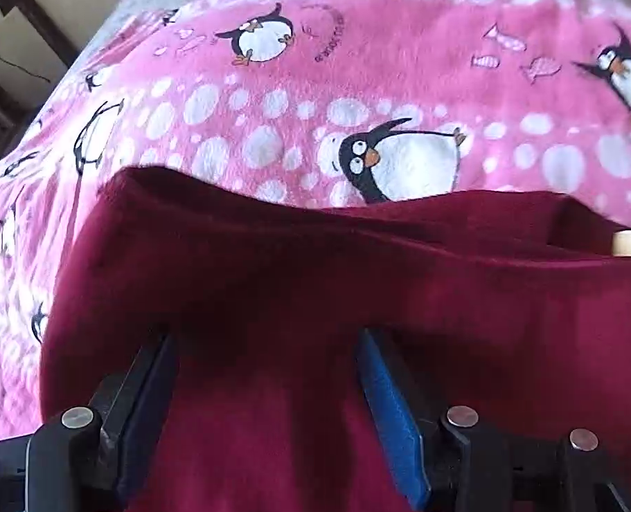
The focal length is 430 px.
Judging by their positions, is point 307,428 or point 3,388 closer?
point 307,428

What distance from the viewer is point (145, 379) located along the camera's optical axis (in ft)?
0.290

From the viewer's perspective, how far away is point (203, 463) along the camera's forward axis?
0.120 metres

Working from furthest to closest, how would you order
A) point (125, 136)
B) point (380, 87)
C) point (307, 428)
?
point (125, 136)
point (380, 87)
point (307, 428)

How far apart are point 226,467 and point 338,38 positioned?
0.630ft

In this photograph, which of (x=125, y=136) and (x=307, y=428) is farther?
(x=125, y=136)

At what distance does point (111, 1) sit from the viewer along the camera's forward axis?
3.778ft

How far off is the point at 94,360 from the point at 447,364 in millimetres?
106

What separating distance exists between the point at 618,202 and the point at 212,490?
16.3 centimetres

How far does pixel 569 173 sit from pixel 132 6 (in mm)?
730

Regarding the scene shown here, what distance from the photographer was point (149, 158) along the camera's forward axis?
0.203 meters

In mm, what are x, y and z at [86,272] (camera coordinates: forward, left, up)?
(108, 64, -6)

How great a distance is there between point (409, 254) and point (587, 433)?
0.224 ft

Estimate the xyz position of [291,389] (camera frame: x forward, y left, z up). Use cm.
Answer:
(12.2, 0.6, -3.9)

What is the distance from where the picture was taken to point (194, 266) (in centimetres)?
11.5

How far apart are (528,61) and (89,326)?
0.664 ft

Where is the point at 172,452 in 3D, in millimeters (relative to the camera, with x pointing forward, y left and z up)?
(122, 44, -65)

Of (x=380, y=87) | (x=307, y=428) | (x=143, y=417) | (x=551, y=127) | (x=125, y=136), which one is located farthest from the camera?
(x=125, y=136)

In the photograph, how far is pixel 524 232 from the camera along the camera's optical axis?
0.119m

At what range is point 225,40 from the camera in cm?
21.1

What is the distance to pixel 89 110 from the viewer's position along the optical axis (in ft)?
0.841

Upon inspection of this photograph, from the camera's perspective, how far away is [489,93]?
16.3 cm

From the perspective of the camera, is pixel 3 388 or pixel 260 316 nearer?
pixel 260 316
